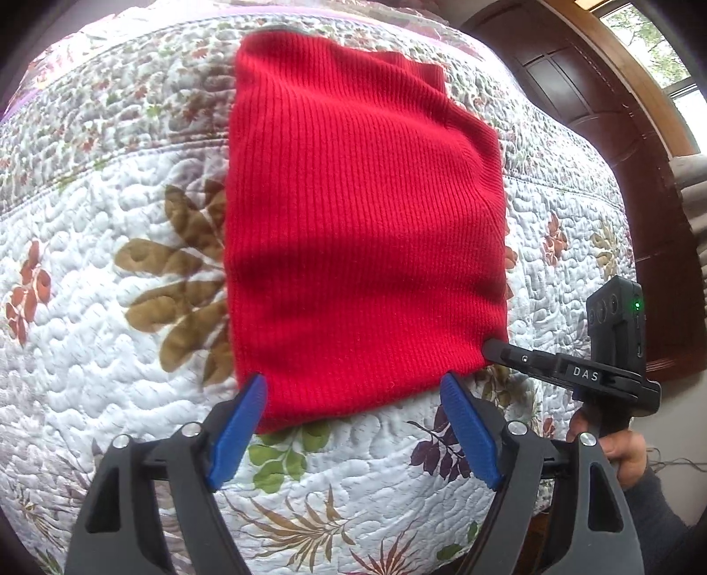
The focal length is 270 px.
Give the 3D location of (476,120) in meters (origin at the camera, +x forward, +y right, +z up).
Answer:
(0.209, 0.125, 0.182)

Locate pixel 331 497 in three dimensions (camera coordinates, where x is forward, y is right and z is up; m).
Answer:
(0.173, -0.017, -0.154)

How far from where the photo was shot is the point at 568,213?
0.32m

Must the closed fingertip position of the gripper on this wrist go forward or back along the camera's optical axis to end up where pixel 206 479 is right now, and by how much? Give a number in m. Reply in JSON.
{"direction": "back", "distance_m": 0.075}

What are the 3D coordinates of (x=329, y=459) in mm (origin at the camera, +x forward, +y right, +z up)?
(179, -18, -118)

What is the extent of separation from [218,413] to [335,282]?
99 mm

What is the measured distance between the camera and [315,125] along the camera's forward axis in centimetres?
14.2

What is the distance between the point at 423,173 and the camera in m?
0.18

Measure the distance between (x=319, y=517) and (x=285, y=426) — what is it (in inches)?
3.80

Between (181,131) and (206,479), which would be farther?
(181,131)

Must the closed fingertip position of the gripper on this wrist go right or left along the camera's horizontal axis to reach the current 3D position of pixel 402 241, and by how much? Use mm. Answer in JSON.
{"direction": "right", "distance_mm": 32}

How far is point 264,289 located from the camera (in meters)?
0.15

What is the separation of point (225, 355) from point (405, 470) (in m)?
0.17

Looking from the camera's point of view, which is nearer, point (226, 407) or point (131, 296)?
point (226, 407)

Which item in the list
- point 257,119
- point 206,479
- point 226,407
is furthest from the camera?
point 257,119

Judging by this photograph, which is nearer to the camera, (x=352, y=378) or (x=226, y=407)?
(x=226, y=407)

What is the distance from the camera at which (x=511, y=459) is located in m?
0.06

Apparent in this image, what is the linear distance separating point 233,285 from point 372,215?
9.2cm

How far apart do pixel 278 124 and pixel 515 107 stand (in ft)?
1.20

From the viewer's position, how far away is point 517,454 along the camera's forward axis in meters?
0.06

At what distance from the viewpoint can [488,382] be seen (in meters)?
0.24

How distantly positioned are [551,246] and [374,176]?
29.9 cm

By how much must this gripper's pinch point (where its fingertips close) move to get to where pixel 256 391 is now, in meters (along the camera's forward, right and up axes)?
(-0.020, -0.043, -0.005)

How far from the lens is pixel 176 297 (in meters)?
0.15

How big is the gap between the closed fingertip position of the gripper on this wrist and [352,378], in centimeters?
4.0

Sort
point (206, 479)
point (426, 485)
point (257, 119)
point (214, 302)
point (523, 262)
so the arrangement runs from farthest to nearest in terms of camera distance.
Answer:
point (523, 262) → point (426, 485) → point (214, 302) → point (257, 119) → point (206, 479)

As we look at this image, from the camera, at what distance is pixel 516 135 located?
273mm
